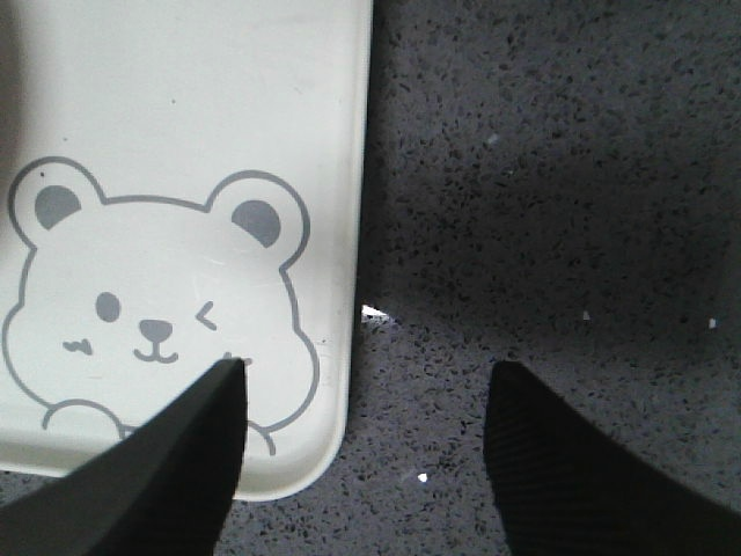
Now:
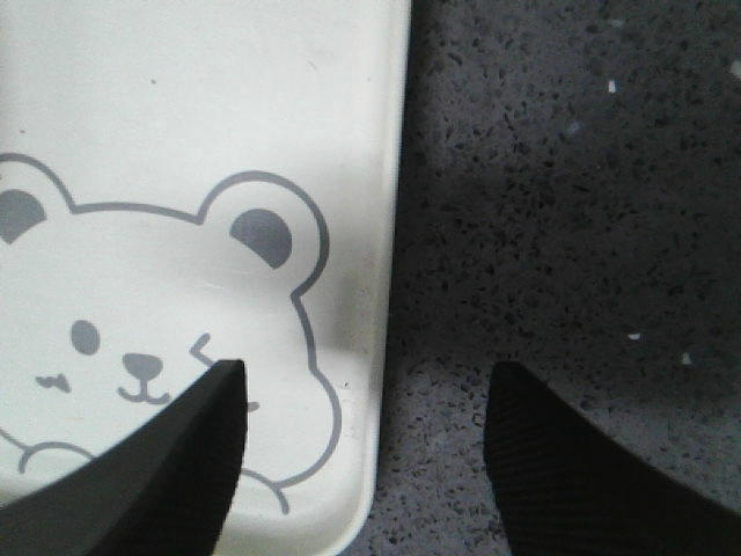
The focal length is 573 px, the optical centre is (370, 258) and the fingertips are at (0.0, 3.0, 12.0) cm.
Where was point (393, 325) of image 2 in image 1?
[361, 293]
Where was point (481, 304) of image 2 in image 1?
[428, 275]
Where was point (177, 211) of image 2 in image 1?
[189, 202]
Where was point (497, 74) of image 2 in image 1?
[436, 99]
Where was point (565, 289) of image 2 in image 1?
[492, 261]
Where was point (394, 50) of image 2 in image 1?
[358, 81]
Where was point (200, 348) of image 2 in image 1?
[205, 313]
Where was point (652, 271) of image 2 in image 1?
[556, 247]
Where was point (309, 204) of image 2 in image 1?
[294, 196]
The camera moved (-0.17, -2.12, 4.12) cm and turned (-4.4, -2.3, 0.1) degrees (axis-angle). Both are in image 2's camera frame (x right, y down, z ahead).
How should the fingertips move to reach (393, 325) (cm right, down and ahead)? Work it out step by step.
Match in image 1: (361, 293)
Lens distortion: small
With the camera's turn undone = (361, 293) rotated by (4.4, 2.3, -0.1) degrees = (384, 249)
Shift in y = 249 - 325 = -76 px
Pixels from centre = 249 - 258 = -9 px
Depth = (focal length × move down - pixels from centre × move ahead) / shift = (573 × (-2.12) - (-9) × 4.12) / (-76) = (-1214.76 - (-37.08)) / (-76) = -1177.68 / (-76) = 15.5 cm
Right of the camera = (x - centre x) × depth / focal length = (393 - 370) × 15.5 / 573 = 0.6 cm
Down from the camera = (y - centre y) × depth / focal length = (325 - 258) × 15.5 / 573 = 1.8 cm
Offset = (right, down, depth) - fingertips = (0.6, 1.8, 15.5) - (0.0, 3.0, 12.0) = (0.6, -1.2, 3.5) cm
If I closed now, would that point be between the fingertips? no
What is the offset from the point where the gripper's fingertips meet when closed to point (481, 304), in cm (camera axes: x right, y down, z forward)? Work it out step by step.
Match in image 1: (428, 275)
Lens distortion: small
With the camera's turn undone = (428, 275) rotated by (4.4, 2.3, -0.1) degrees = (451, 231)
Shift in y = 231 - 304 = -73 px
Pixels from centre = 231 - 258 = -27 px
Depth = (focal length × move down - pixels from centre × move ahead) / shift = (573 × (-2.12) - (-27) × 4.12) / (-73) = (-1214.76 - (-111.24)) / (-73) = -1103.52 / (-73) = 15.1 cm
Right of the camera = (x - centre x) × depth / focal length = (481 - 370) × 15.1 / 573 = 2.9 cm
Down from the camera = (y - centre y) × depth / focal length = (304 - 258) × 15.1 / 573 = 1.2 cm
Offset = (right, down, depth) - fingertips = (2.9, 1.2, 15.1) - (0.0, 3.0, 12.0) = (2.9, -1.8, 3.1) cm
If I closed now, would that point be between the fingertips? no
